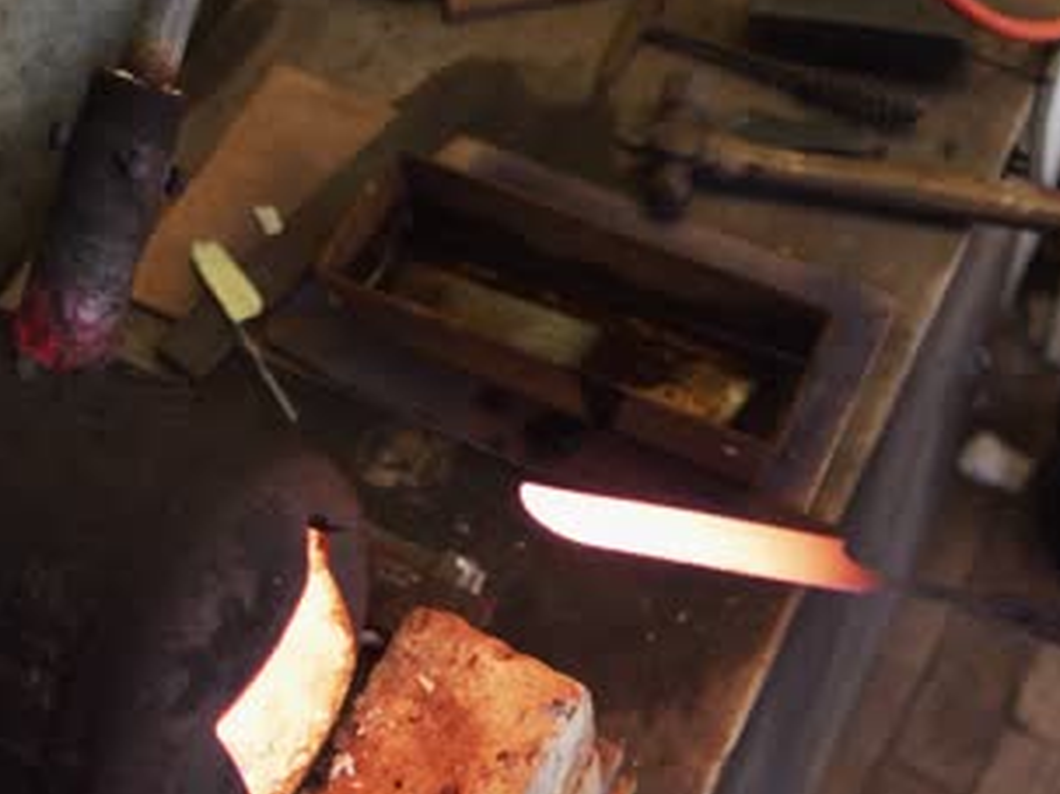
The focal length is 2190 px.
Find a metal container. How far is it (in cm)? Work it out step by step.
Pixel: (585, 309)
Opposite edges: (341, 225), (809, 386)
Size in pixels = sqrt((809 - 341)^2 + (386 - 225)^2) = 495 px
True size: about 32.5 cm
Distance from the camera = focal length * true size / size in pixels = 2190 * 32.5 / 495 = 143.8 cm
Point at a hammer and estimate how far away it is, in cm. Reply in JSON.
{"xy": [848, 180], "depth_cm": 149.2}
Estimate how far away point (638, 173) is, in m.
1.522
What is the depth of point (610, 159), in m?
1.530
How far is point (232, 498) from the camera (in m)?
1.082
